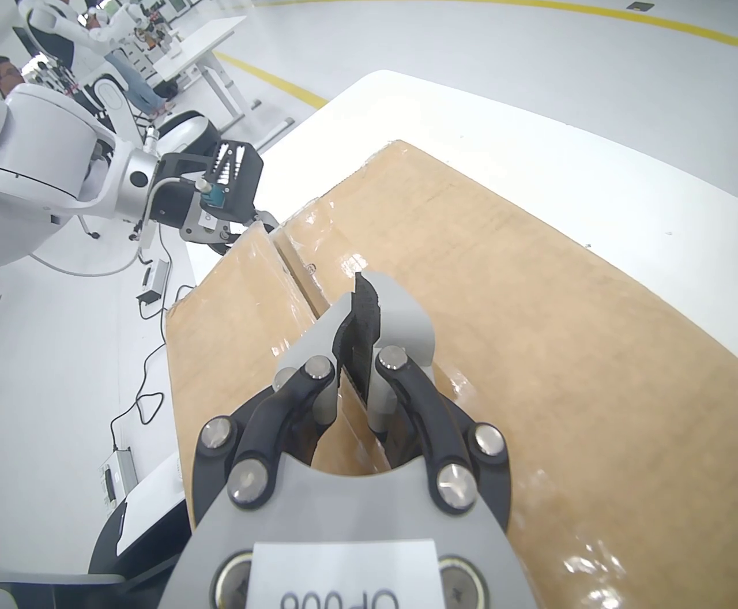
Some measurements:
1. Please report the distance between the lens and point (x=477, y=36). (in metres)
1.57 m
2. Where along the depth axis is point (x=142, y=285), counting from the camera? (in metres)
1.65 m
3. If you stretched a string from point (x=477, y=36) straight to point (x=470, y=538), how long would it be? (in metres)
2.36 m
